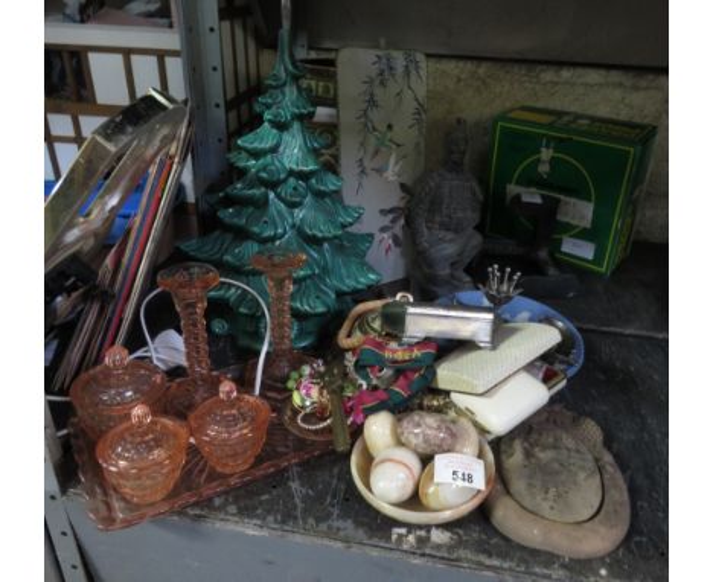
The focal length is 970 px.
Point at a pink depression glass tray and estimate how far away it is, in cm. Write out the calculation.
Pixel: (189, 479)
Edge pixels: (86, 494), (329, 448)
Size in pixels = sqrt((329 - 86)**2 + (494 - 448)**2) = 247 px
Real size ~ 25.8 cm
Depth = focal length * real size / size in pixels = 970 * 25.8 / 247 = 101.3 cm
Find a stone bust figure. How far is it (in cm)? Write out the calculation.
Pixel: (444, 221)
Edge pixels: (434, 297), (457, 119)
Size in pixels = sqrt((457 - 434)**2 + (297 - 119)**2) = 179 px
Real size ~ 23.4 cm
Depth = focal length * real size / size in pixels = 970 * 23.4 / 179 = 126.8 cm
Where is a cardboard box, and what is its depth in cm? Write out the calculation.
Pixel: (570, 177)
Edge pixels: (492, 137), (634, 217)
Size in pixels = sqrt((634 - 492)**2 + (217 - 137)**2) = 163 px
Real size ~ 22.4 cm
Depth = focal length * real size / size in pixels = 970 * 22.4 / 163 = 133.3 cm
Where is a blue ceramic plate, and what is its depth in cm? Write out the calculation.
Pixel: (523, 314)
Edge pixels: (442, 297), (582, 345)
Size in pixels = sqrt((582 - 442)**2 + (345 - 297)**2) = 148 px
Real size ~ 18.9 cm
Depth = focal length * real size / size in pixels = 970 * 18.9 / 148 = 123.9 cm
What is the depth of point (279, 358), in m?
1.141
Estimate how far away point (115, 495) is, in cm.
99.5
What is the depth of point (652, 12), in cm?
132.9
